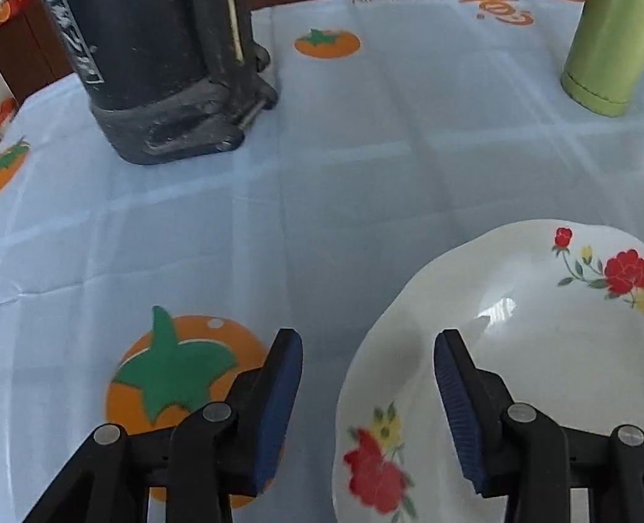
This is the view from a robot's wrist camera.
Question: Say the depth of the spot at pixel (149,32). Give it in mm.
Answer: Around 152 mm.

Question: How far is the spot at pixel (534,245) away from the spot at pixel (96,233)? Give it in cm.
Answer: Approximately 23.4 cm.

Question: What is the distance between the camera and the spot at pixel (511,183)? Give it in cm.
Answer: Roughly 18.3 cm from the viewpoint.

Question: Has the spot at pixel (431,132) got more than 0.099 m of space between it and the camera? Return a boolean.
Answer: True

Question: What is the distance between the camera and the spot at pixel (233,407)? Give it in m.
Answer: It's roughly 0.087 m from the lens.

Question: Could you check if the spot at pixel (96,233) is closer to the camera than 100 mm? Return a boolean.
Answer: False

